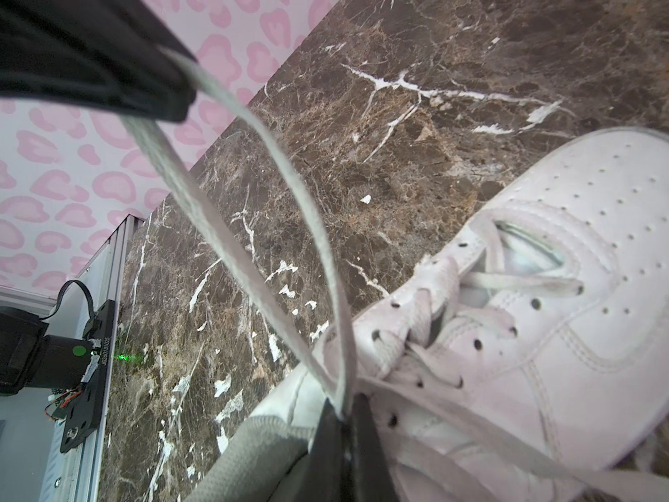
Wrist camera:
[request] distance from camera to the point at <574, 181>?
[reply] 4.5 inches or so.
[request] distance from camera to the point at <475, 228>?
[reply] 4.6 inches or so.
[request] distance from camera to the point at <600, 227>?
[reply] 4.0 inches or so.
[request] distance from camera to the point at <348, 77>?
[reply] 14.1 inches or so.
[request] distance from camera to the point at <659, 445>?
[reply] 4.4 inches or so.
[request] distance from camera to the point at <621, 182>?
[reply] 4.2 inches or so.
